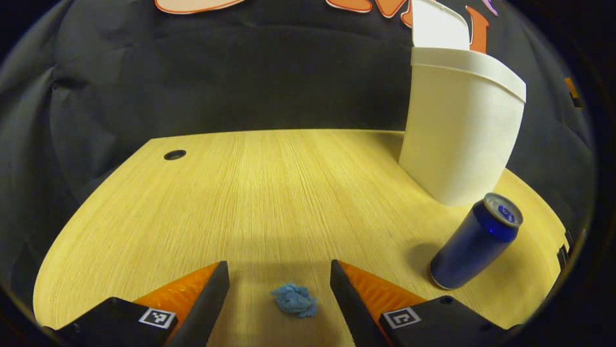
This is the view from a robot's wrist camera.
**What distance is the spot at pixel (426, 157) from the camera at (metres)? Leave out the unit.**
0.340

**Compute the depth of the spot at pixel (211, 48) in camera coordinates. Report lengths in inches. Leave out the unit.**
15.8

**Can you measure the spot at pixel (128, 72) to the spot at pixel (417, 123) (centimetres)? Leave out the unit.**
74.6

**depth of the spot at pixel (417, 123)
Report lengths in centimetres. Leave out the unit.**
35.3

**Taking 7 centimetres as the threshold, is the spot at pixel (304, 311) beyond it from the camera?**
Yes

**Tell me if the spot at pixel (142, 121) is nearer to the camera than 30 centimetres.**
No

